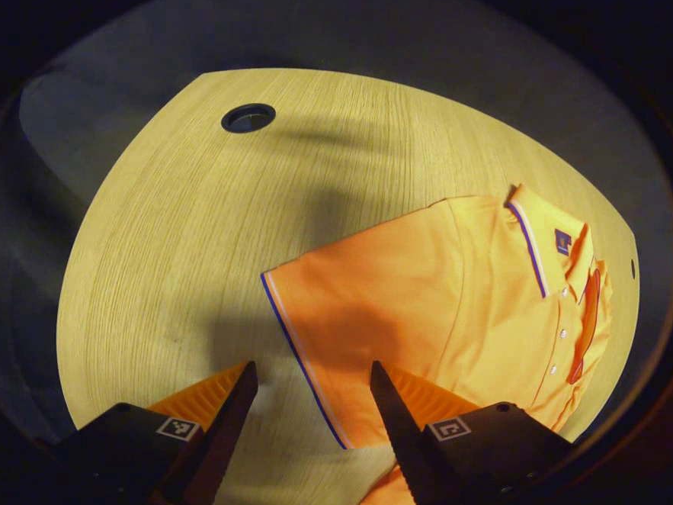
**Question:** quick q: point x=270, y=421 under 9 centimeters from the cam?
**Answer:** No

**Question:** Depth of point x=445, y=406 from the viewer, in centimeters?
**Answer:** Roughly 8.4 centimeters

**Question:** I'd like the distance from the camera to point x=370, y=151. Use centimeters.
**Answer:** Roughly 19.6 centimeters

**Question:** Could you estimate how far point x=311, y=387 is from the camera, in centimeters?
**Answer:** Roughly 13.2 centimeters

**Question:** Point x=406, y=291 is less than 30 centimeters from camera, true?
**Answer:** Yes

**Question:** Estimate how far from the lens point x=213, y=410 is. Use centimeters.
**Answer:** Roughly 7.7 centimeters

